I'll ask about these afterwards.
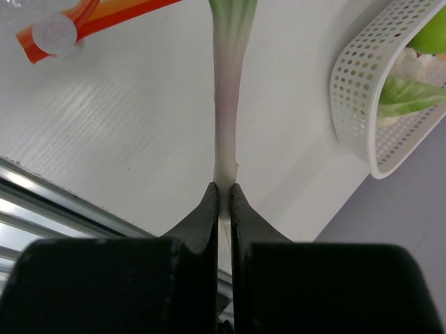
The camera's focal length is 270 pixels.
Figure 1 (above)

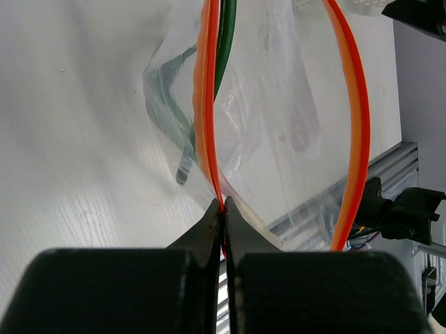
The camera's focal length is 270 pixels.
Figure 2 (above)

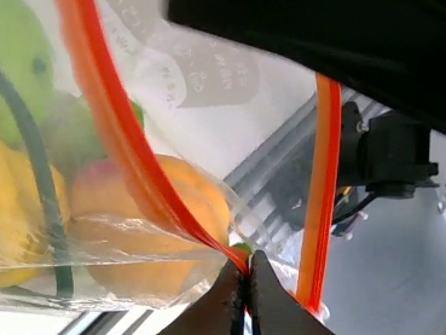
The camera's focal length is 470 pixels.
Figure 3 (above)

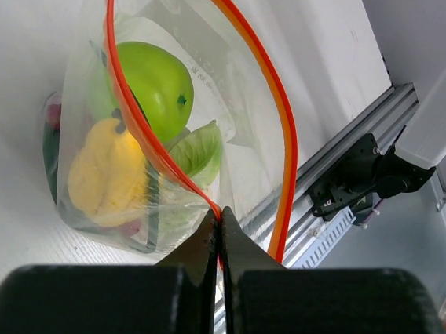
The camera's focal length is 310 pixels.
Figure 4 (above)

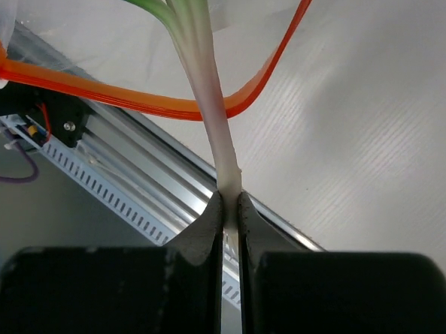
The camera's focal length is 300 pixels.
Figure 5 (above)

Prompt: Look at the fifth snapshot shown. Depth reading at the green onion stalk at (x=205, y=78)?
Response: About 13.1 cm.

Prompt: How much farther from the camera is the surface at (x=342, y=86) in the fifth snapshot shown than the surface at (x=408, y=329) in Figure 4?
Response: 24.8 cm.

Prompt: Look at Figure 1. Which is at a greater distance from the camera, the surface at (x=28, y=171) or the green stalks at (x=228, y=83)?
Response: The surface at (x=28, y=171).

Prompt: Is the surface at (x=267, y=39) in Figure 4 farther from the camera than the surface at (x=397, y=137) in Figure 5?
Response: Yes.

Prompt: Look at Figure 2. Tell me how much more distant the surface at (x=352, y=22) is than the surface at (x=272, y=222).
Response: About 7.3 cm.

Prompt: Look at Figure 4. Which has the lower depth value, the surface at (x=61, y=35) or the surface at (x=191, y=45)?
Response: The surface at (x=61, y=35).

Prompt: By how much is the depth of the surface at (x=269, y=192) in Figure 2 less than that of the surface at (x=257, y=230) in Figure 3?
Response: 7.1 cm.

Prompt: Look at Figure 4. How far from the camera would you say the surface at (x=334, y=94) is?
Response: About 54.1 cm.

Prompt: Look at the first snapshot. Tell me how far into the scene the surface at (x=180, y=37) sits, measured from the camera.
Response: About 24.5 cm.

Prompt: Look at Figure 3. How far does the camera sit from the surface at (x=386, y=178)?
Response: About 46.2 cm.

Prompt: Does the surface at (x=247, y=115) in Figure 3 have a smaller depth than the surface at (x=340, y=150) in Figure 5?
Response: No.

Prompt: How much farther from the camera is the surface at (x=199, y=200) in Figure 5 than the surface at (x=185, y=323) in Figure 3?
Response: 26.5 cm.

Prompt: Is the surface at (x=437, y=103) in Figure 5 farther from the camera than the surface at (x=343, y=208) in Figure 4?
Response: No.

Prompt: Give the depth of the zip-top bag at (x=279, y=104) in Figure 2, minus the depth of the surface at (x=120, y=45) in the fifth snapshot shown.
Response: 6.7 cm.

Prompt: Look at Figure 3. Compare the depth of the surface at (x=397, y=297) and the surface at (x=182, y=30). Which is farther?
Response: The surface at (x=397, y=297).

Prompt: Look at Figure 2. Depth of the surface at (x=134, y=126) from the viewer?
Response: About 29.1 cm.

